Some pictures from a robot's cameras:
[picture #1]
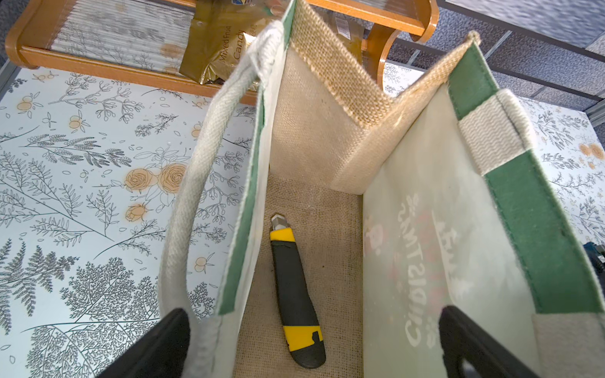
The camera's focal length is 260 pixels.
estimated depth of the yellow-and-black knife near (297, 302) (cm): 29
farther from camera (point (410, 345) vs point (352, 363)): point (352, 363)
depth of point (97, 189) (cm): 30
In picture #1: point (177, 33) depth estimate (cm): 40
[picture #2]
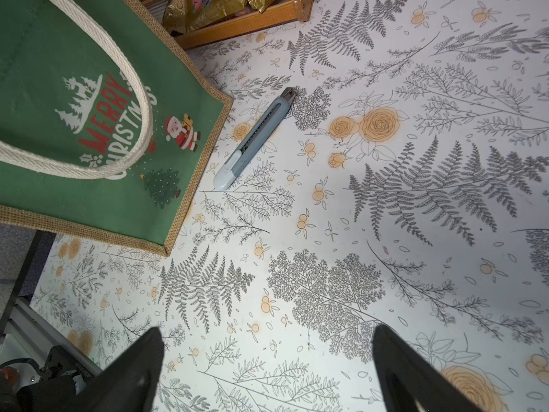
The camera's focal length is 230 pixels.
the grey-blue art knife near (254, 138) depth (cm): 32
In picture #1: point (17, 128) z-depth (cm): 31
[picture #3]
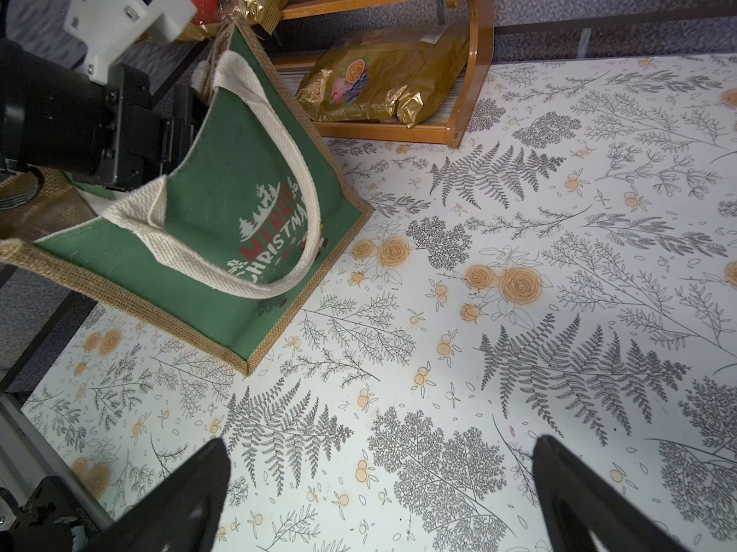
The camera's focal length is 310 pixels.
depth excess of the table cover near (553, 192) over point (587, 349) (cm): 8
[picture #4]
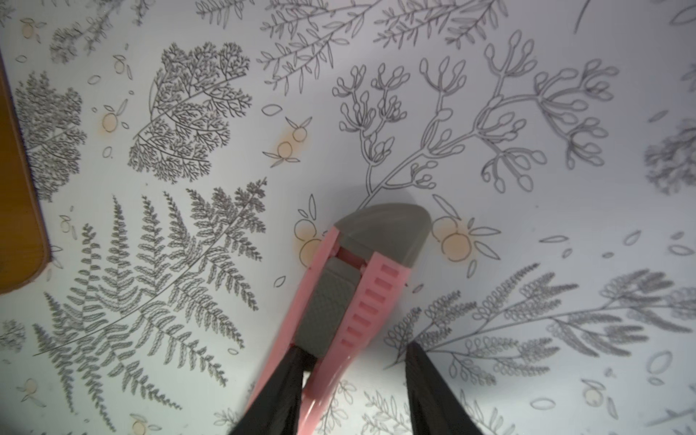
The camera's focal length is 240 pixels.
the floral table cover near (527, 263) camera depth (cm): 9
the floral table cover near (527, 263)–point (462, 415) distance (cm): 6
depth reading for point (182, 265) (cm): 12
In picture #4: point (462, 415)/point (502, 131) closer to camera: point (462, 415)
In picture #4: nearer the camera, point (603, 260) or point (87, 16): point (603, 260)
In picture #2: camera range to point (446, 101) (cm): 24
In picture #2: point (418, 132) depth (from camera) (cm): 25
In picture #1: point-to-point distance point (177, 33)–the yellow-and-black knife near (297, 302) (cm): 41
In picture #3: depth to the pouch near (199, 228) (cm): 23
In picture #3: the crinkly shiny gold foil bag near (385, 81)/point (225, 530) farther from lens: crinkly shiny gold foil bag near (385, 81)
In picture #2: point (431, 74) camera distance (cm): 26
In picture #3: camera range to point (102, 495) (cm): 36
